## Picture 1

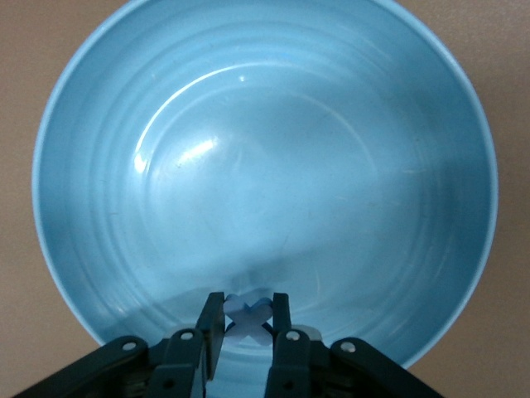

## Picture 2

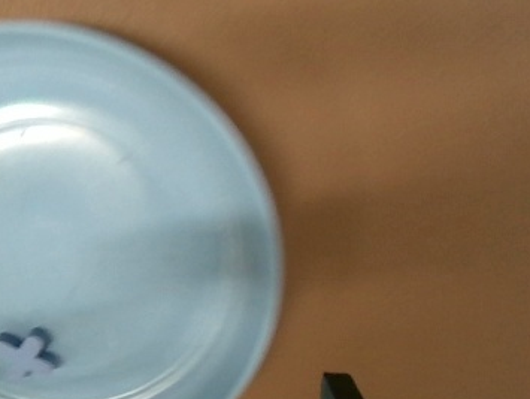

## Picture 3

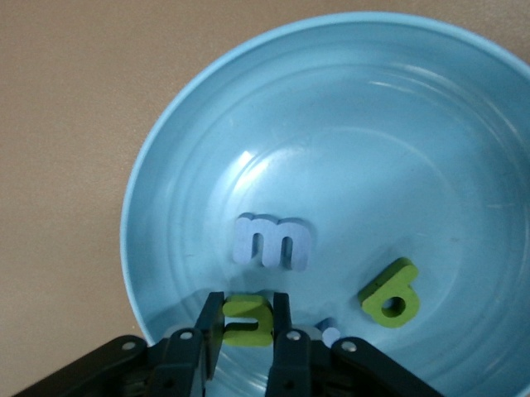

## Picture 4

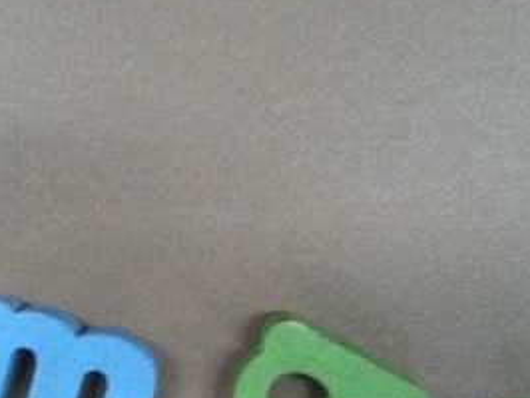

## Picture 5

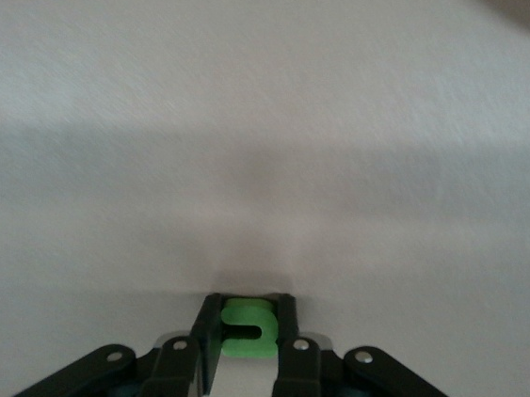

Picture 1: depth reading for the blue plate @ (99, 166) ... 154 millimeters.
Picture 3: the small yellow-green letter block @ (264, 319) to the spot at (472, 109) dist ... 129 millimeters.
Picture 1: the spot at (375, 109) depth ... 146 millimeters.
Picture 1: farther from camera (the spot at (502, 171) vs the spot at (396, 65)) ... The spot at (502, 171).
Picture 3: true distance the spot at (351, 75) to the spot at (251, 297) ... 111 millimeters.
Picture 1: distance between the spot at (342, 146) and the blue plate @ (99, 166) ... 117 millimeters.
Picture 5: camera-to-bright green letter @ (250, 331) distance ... 155 millimeters.
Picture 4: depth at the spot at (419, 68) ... 146 millimeters.
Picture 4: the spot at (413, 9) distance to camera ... 146 millimeters.
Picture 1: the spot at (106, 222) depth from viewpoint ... 162 millimeters.
